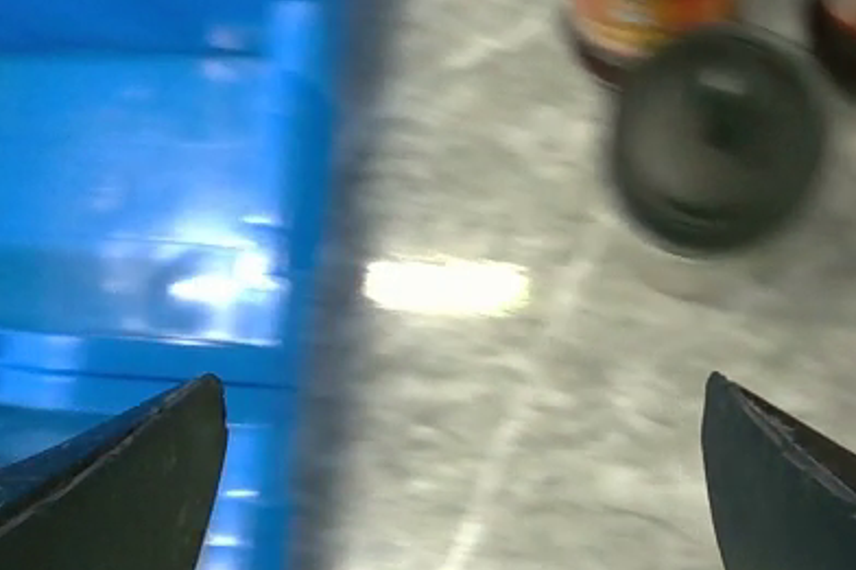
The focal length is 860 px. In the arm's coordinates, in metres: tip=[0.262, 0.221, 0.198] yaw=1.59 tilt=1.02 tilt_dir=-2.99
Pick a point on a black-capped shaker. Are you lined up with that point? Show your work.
Black-capped shaker: pixel (719, 138)
Spot straight below the gripper: (585, 408)
Gap right in the image ~ 0.048 m
Gap up in the image ~ 0.069 m
Image right, in the arm's axes = (cos(yaw), sin(yaw)) = (cos(1.59), sin(1.59)) = (-0.019, 1.000)
Image up, in the arm's axes = (-sin(yaw), cos(yaw)) = (-1.000, -0.019)
Move = gap right * image right + gap up * image up = 0.048 * (-0.019, 1.000) + 0.069 * (-1.000, -0.019) = (-0.070, 0.047) m
Target = tip + move = (0.262, 0.221) + (-0.070, 0.047) = (0.192, 0.268) m
Distance to move = sqrt((-0.070)**2 + 0.047**2) = 0.084 m
Lined up (within 0.02 m)? 0.084 >= 0.02, so no
